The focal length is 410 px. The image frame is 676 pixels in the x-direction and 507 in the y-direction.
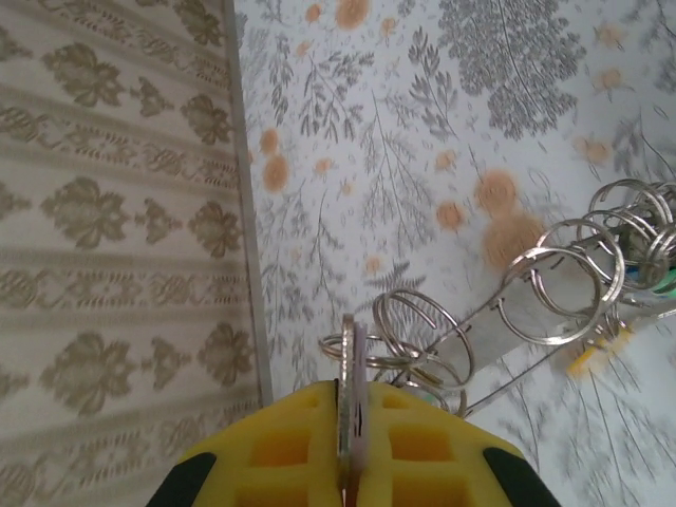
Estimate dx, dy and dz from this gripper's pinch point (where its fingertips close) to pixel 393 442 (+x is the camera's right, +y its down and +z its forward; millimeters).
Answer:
(7, -2, -23)

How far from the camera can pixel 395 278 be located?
1.151 ft

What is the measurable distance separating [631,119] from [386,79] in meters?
0.197

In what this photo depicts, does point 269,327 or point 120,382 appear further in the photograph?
point 269,327

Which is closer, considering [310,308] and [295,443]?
[295,443]

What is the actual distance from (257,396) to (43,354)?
21.7 centimetres

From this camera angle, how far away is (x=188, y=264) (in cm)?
43.9

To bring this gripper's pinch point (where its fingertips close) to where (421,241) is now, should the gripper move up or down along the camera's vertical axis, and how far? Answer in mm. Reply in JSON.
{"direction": "up", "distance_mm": 45}

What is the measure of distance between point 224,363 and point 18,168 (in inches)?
10.20

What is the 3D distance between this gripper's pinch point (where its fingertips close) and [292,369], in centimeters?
33.8

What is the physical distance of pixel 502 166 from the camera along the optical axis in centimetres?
30.2

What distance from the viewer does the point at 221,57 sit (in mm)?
548

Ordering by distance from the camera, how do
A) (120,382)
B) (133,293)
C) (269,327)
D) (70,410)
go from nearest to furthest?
(70,410) < (120,382) < (133,293) < (269,327)

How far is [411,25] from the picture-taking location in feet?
1.175

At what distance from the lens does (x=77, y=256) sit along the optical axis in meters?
0.357

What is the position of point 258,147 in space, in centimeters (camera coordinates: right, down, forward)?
(-9.6, -12.3, 47.5)

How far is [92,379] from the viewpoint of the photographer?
0.343 m

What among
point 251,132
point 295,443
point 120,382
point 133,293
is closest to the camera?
point 295,443

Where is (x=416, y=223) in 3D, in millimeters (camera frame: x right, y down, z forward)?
(62, -26, 342)

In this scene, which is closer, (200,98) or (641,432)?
(641,432)

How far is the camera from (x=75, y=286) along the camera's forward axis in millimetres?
350

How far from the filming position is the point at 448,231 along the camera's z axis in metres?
0.324

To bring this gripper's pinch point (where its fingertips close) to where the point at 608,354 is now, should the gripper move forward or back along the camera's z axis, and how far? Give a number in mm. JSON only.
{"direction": "forward", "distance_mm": 159}

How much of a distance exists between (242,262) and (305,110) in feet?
0.627

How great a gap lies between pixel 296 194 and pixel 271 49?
0.183 meters

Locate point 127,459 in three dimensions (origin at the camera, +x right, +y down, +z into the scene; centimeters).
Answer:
(-18.4, 17.7, 35.0)

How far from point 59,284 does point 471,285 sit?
33.5cm
